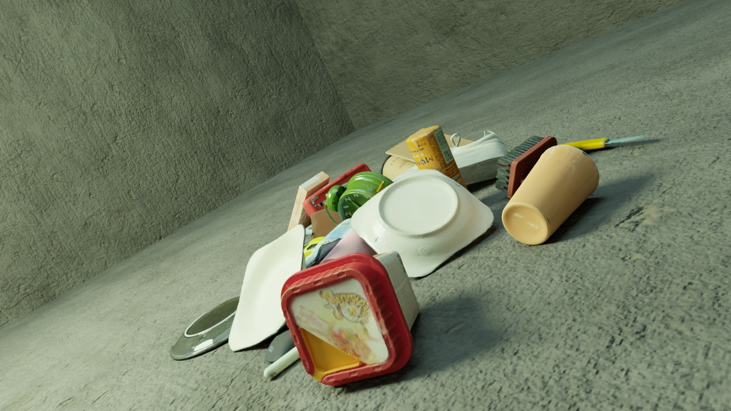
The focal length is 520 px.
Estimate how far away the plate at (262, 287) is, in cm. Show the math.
Edge pixels: (286, 232), (250, 347)
Physical size across the line of sight ~ 16.8 cm
Apparent size = sqrt((286 - 250)**2 + (347 - 232)**2) = 121 px
Distance from the camera = focal length * physical size / apparent size = 520 * 16.8 / 121 = 72.2 cm
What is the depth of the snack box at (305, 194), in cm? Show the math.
Edge pixels: (317, 173), (290, 229)
Physical size across the line of sight ~ 14.4 cm
Apparent size = sqrt((317 - 290)**2 + (229 - 173)**2) = 62 px
Distance from the camera = focal length * physical size / apparent size = 520 * 14.4 / 62 = 120.8 cm
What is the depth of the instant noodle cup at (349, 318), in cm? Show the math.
Edge pixels: (293, 339), (415, 298)
Physical size across the line of sight ~ 13.1 cm
Apparent size = sqrt((415 - 293)**2 + (339 - 298)**2) = 129 px
Distance from the camera = focal length * physical size / apparent size = 520 * 13.1 / 129 = 52.8 cm
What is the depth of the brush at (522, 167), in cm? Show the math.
Edge pixels: (548, 136), (500, 190)
Physical size across the line of sight ~ 11.2 cm
Apparent size = sqrt((548 - 500)**2 + (190 - 136)**2) = 72 px
Distance from the camera = focal length * physical size / apparent size = 520 * 11.2 / 72 = 80.9 cm
